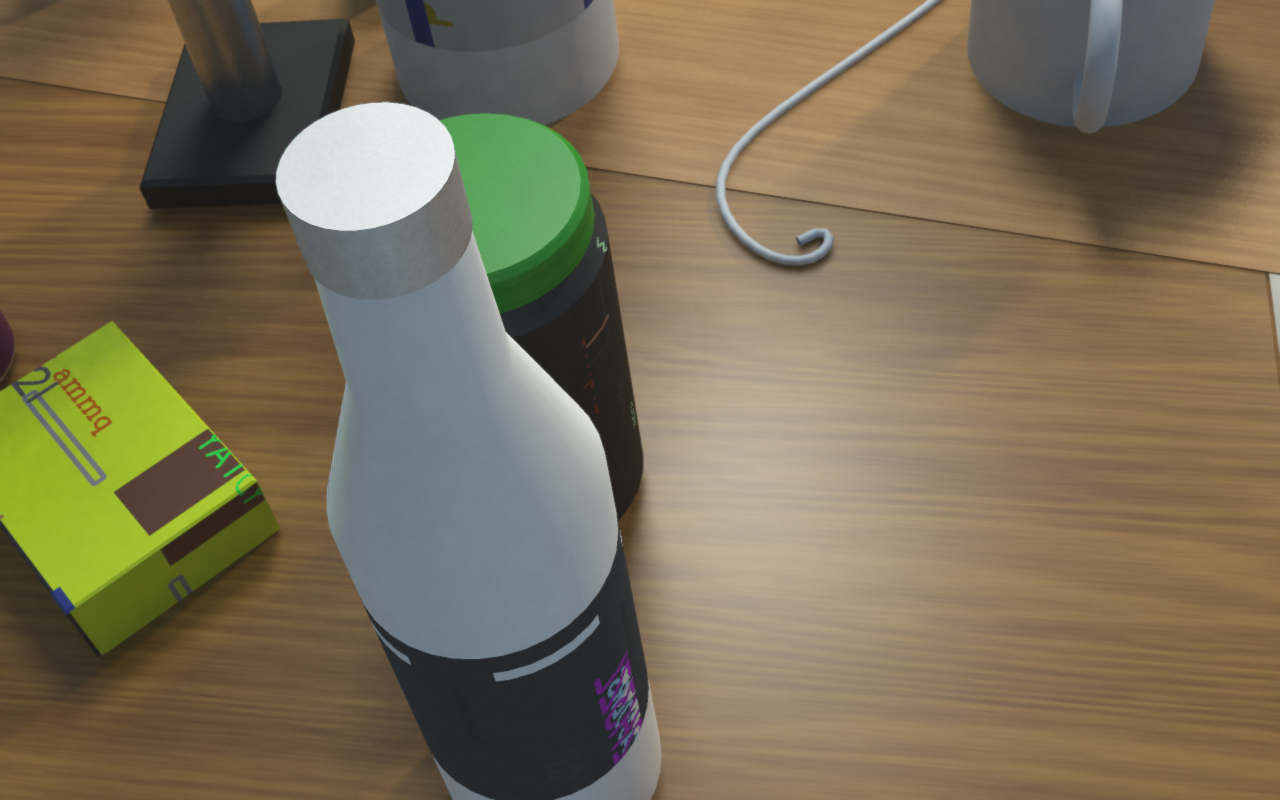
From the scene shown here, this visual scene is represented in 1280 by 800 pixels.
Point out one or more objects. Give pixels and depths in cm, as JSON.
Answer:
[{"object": "bottle", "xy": [466, 481], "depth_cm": 30.7}]

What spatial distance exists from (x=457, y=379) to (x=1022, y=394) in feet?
0.879

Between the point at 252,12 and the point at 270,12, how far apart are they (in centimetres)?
8.9

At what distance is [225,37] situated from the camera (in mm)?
571

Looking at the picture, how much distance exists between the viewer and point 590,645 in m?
0.356

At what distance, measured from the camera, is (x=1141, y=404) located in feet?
1.653

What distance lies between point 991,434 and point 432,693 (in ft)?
0.717

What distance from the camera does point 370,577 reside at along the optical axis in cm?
32.6

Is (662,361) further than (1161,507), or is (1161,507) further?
(662,361)

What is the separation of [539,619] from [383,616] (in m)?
0.034

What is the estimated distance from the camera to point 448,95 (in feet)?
1.953

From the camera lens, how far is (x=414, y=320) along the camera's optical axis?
0.277 m

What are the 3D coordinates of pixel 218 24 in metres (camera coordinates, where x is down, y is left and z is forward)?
(-0.132, 0.148, 0.566)

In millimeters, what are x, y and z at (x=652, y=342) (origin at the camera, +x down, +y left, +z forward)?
(-19, -4, 538)

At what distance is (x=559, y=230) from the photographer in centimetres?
39.6

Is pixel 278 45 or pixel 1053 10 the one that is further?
pixel 278 45

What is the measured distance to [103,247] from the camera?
1.935ft

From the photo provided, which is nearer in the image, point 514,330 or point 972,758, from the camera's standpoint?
point 514,330
